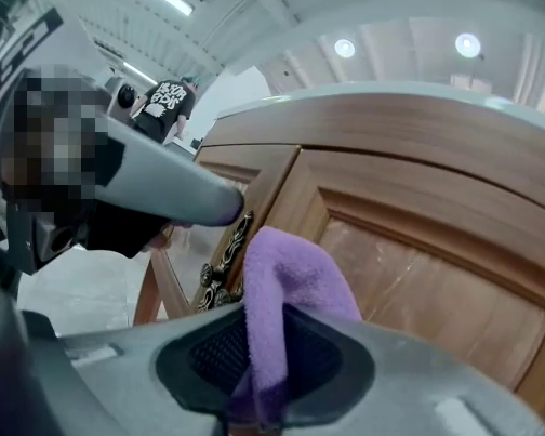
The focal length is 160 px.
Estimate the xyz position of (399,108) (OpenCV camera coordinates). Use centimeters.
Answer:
(10.4, -9.0, 9.9)

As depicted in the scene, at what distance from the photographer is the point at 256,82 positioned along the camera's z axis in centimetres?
325.5

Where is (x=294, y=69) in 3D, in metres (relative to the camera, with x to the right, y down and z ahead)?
(0.811, -5.430, 4.771)

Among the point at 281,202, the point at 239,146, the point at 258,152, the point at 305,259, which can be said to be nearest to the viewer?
the point at 305,259

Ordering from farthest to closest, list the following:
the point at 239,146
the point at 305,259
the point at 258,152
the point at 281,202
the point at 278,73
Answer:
the point at 278,73, the point at 239,146, the point at 258,152, the point at 281,202, the point at 305,259

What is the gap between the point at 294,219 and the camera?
0.419ft

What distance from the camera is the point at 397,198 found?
0.086 meters

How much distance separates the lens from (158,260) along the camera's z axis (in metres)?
0.281

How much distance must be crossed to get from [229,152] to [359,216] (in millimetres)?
208

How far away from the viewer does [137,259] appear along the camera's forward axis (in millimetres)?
853

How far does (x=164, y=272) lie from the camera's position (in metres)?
0.247

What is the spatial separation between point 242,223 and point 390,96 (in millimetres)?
183

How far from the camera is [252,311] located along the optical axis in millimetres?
75

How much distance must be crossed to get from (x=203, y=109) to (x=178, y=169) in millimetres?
3289

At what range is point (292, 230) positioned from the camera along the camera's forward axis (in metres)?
0.125

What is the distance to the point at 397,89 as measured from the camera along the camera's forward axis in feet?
0.342

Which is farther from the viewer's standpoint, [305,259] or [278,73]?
[278,73]

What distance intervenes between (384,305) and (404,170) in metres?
0.085

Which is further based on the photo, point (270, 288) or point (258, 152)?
point (258, 152)

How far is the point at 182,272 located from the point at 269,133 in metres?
0.232

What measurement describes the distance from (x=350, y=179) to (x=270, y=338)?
0.112 m

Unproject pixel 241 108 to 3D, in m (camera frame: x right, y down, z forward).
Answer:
(-0.057, -0.204, 0.270)
